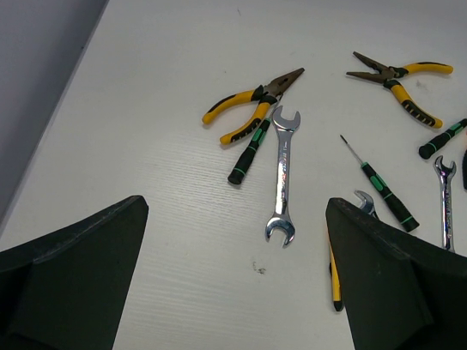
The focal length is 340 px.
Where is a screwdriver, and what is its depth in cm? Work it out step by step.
Pixel: (405, 220)
Opposite edges: (340, 135), (413, 229)
Span in pixels = sqrt((413 - 340)^2 + (229 - 135)^2) = 119 px
Actual span: about 14.5 cm
Distance = focal length * actual span / span in pixels = 340 * 14.5 / 119 = 41.4 cm
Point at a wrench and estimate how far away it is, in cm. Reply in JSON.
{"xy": [285, 126], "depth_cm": 43.6}
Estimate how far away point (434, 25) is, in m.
0.534
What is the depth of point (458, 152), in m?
0.449
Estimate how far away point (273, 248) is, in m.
0.379
